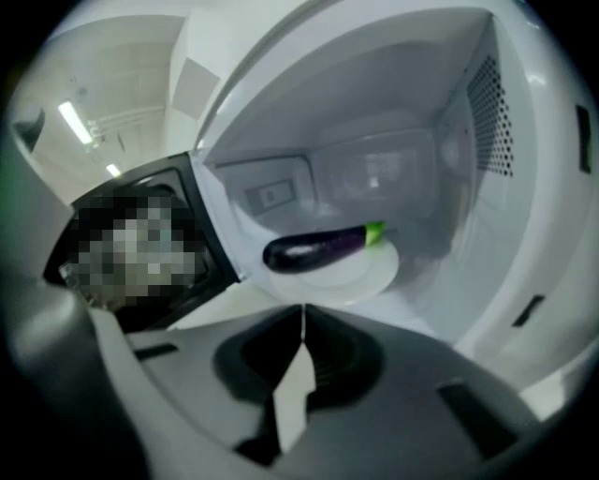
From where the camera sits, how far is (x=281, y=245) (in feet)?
0.488

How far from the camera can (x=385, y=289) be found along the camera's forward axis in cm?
12.4

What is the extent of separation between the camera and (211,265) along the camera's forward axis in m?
0.207

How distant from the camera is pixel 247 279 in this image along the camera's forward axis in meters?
0.237

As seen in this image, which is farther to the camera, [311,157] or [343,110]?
[311,157]

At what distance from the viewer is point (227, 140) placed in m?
0.119

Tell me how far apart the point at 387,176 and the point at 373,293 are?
0.252 m

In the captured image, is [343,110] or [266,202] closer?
[343,110]

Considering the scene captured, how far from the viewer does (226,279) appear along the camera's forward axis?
0.734 feet

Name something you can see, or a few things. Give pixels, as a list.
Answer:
- white plate [374,277]
- eggplant [318,250]
- microwave [496,216]

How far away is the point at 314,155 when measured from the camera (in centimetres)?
31.7

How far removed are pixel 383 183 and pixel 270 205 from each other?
0.812ft

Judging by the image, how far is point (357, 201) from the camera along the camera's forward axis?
321 millimetres

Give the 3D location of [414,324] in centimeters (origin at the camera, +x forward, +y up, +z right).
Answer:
(8.2, -6.8, 8.7)

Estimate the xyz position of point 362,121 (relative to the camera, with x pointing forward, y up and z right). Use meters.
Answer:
(0.192, 0.200, 0.105)

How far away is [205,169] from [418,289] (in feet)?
0.965

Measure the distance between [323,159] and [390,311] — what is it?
33.7 cm

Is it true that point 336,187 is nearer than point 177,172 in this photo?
No
